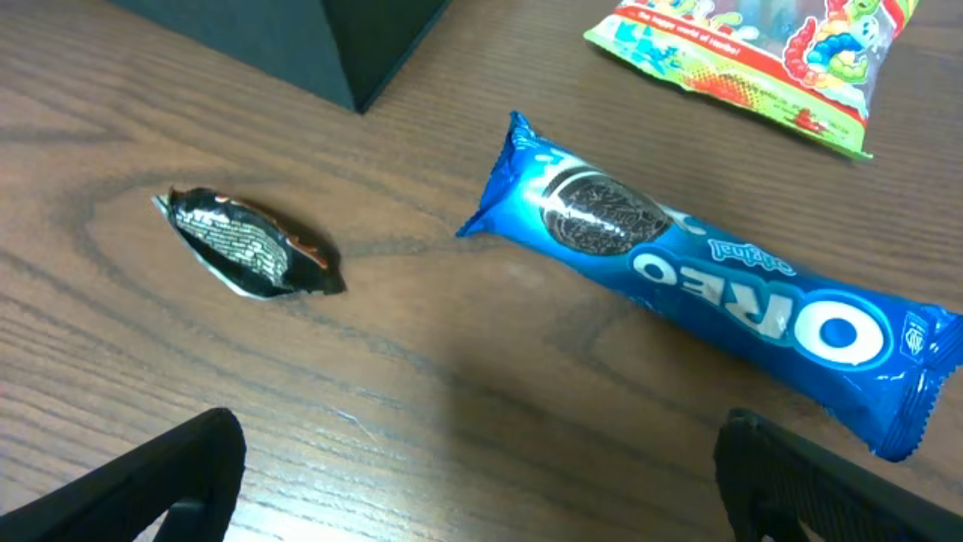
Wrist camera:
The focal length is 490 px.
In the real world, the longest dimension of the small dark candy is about 85 mm.
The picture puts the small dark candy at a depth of 191 mm.
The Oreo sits 168 mm from the camera.
